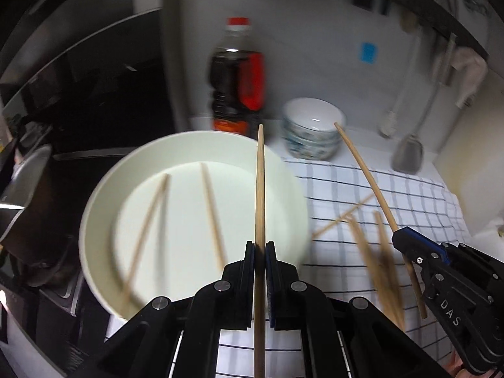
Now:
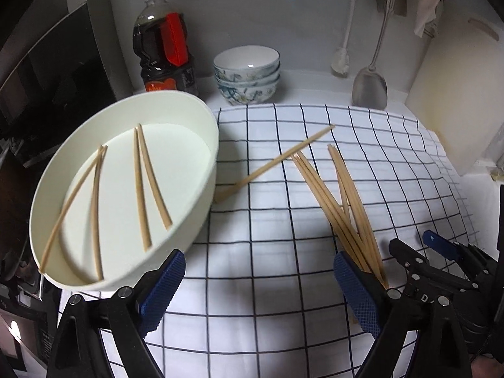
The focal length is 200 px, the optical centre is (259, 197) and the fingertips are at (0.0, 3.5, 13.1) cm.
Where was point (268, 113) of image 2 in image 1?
[328, 172]
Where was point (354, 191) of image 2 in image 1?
[390, 253]
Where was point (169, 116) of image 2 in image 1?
[241, 161]
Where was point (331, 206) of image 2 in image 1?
[373, 266]
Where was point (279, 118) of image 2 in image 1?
[337, 179]
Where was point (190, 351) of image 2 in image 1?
[243, 377]
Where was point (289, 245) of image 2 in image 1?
[338, 296]
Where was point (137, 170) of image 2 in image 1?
[211, 212]
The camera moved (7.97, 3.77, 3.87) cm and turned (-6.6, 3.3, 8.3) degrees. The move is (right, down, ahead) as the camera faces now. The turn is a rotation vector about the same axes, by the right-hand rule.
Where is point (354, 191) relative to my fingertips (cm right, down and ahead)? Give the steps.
Same point in image 1: (390, 253)
Lens distortion: too large to triangulate
Estimated depth ≈ 24.7 cm
Right of the camera ≈ 12.7 cm
Down from the camera ≈ -0.8 cm
From the fingertips = (right, down, depth) − fingertips = (12.7, -0.8, 24.7) − (0.0, 3.5, 13.1) = (12.7, -4.3, 11.6) cm
Between the fingers? no
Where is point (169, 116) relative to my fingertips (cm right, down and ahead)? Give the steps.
Same point in image 1: (241, 161)
Lens distortion: too large to triangulate
Estimated depth ≈ 27.1 cm
Right of the camera ≈ -14.0 cm
Down from the camera ≈ -12.6 cm
From the fingertips = (right, down, depth) − fingertips = (-14.0, -12.6, 27.1) − (0.0, 3.5, 13.1) = (-14.0, -16.1, 14.0) cm
Between the fingers? no
